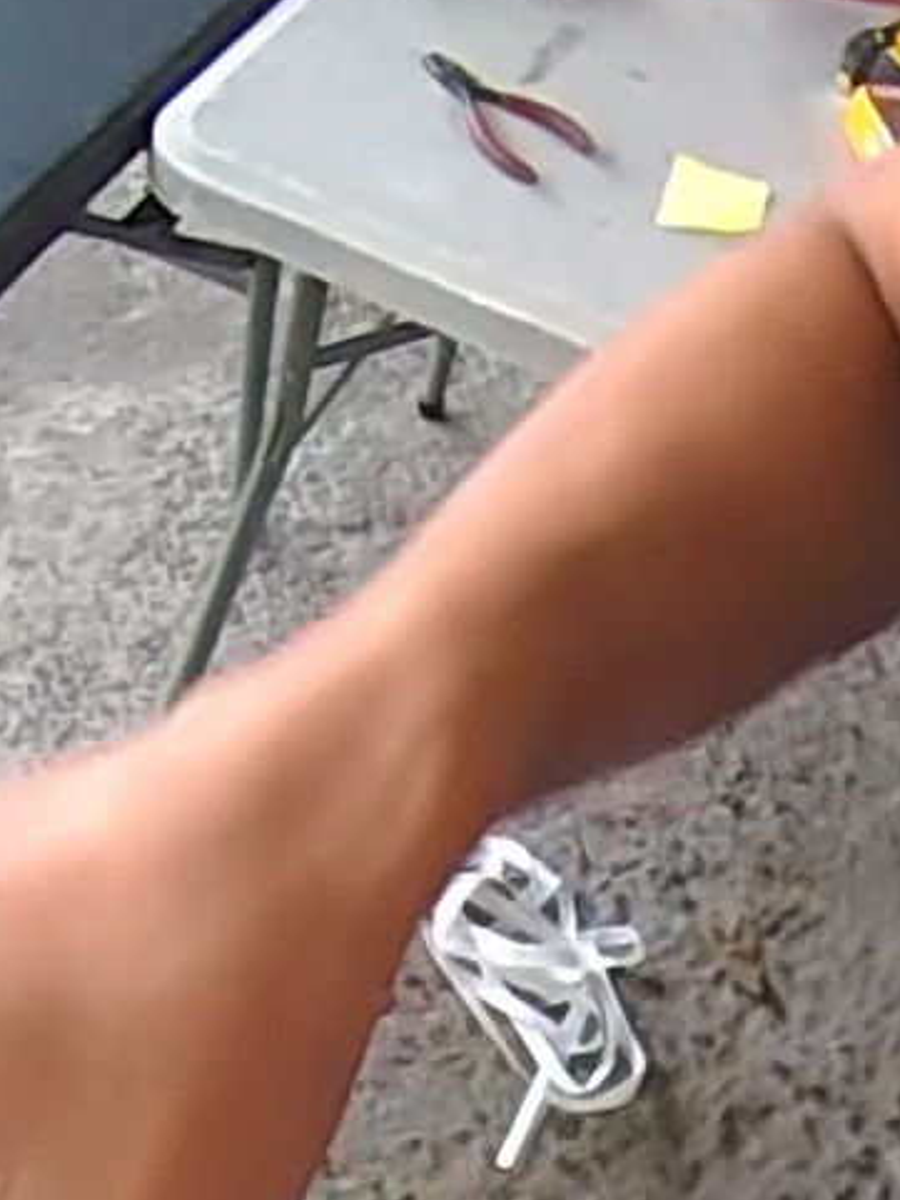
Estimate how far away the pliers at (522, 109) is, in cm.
91.9
